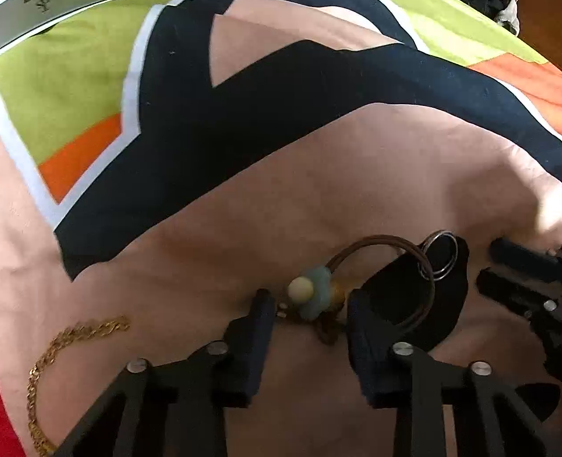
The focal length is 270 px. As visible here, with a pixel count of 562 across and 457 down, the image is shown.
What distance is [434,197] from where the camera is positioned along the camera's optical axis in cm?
13.2

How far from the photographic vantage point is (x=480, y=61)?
191mm

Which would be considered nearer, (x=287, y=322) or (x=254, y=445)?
(x=254, y=445)

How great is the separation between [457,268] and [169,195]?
0.155m

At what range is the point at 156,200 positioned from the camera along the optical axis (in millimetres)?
104

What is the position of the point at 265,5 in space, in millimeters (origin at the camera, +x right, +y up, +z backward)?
(-14, 136, -124)

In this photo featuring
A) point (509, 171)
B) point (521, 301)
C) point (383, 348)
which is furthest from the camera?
point (509, 171)

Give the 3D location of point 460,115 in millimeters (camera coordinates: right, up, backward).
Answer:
(132, 86, -158)

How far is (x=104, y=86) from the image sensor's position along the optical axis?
9.1cm

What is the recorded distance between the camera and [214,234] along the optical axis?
0.359 feet

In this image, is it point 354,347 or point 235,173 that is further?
point 235,173

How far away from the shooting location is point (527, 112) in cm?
15.7

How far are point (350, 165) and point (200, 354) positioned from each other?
0.106 m

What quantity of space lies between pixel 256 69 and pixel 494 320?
18.8 centimetres

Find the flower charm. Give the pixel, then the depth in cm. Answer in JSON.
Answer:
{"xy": [309, 290], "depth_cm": 11.1}

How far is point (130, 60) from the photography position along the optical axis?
93mm

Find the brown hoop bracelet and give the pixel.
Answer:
[388, 279]

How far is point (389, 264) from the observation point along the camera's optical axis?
127 millimetres

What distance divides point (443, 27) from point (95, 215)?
1.100 feet

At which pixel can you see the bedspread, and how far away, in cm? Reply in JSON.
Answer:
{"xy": [262, 239], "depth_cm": 11.5}
